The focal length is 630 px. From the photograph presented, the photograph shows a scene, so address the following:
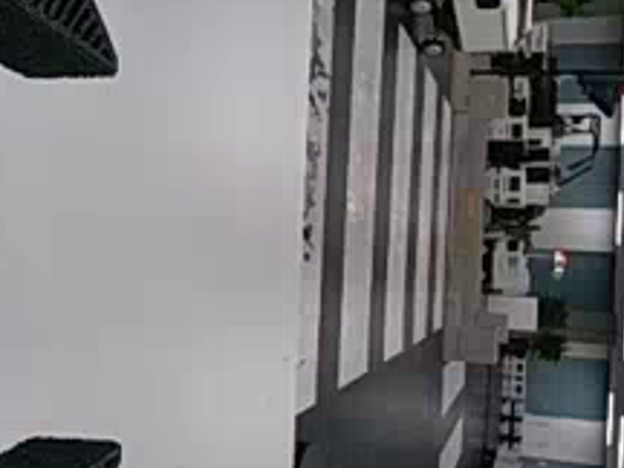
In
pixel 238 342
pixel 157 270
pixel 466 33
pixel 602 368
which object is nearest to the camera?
pixel 157 270

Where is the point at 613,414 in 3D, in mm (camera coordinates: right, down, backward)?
(5472, 3279, -10919)

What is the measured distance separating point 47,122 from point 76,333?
4.37 inches

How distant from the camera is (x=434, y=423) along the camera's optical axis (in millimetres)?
6074

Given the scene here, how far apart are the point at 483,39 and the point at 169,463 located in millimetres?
4553

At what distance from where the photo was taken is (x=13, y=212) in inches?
11.94

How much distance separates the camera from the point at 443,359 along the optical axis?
21.160 feet

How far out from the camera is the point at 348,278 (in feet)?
10.695

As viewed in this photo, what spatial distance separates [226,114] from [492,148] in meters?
8.962

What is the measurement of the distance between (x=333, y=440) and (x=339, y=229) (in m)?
1.070

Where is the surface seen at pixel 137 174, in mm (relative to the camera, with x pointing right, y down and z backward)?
(-106, -36, -391)

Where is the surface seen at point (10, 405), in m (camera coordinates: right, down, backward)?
(-0.142, 0.082, -0.302)

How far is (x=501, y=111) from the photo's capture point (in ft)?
22.134

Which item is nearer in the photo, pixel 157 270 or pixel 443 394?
pixel 157 270

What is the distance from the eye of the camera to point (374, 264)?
12.295ft

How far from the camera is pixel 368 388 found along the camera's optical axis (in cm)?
370.9

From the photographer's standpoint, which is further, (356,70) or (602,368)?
(602,368)

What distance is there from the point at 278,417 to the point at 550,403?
12.139 meters

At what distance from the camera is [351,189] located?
3.281 metres

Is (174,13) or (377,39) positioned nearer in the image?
(174,13)

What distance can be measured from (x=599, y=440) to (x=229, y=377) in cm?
1241.6

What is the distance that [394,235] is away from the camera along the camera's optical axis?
13.775 feet

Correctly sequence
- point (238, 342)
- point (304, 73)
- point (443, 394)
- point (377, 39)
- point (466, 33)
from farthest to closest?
1. point (443, 394)
2. point (466, 33)
3. point (377, 39)
4. point (304, 73)
5. point (238, 342)
